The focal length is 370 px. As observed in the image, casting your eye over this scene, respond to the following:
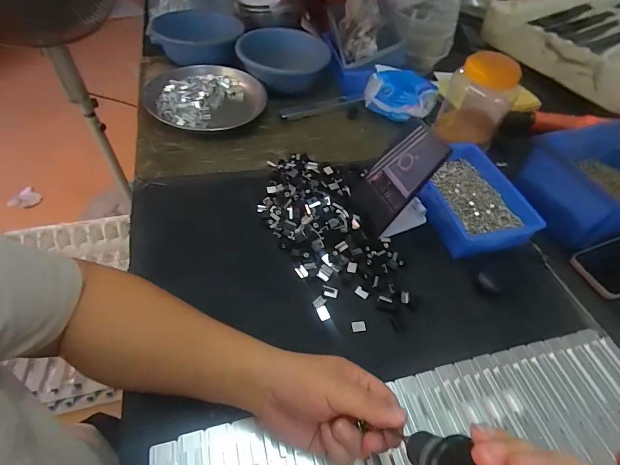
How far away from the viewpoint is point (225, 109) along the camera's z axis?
0.747 m

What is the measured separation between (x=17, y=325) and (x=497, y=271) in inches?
21.55

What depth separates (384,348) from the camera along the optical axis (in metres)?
0.437

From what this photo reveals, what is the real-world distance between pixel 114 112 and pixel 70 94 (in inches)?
4.99

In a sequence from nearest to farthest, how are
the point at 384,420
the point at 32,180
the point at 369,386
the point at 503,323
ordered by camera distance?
the point at 384,420 → the point at 369,386 → the point at 503,323 → the point at 32,180

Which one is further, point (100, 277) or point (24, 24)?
point (24, 24)

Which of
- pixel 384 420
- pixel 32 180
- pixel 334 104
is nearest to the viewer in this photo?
pixel 384 420

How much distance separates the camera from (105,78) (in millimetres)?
1163

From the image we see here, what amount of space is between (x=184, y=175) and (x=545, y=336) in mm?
572

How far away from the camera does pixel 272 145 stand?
27.02 inches

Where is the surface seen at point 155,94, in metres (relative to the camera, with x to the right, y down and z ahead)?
(-0.308, -0.276, 0.735)

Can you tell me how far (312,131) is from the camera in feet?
2.359

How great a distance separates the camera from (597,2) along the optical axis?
112.7 centimetres

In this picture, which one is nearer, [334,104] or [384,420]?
[384,420]

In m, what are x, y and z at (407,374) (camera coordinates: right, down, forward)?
(0.111, 0.162, 0.419)

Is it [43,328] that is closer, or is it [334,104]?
[43,328]

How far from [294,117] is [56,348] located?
0.554m

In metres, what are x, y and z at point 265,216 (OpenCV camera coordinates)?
(-0.066, -0.023, 0.546)

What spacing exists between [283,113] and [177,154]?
0.747 ft

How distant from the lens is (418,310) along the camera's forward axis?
0.475 meters

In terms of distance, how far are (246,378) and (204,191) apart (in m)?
0.337

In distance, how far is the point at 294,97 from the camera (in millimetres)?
787

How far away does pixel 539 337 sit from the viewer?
46.3 centimetres
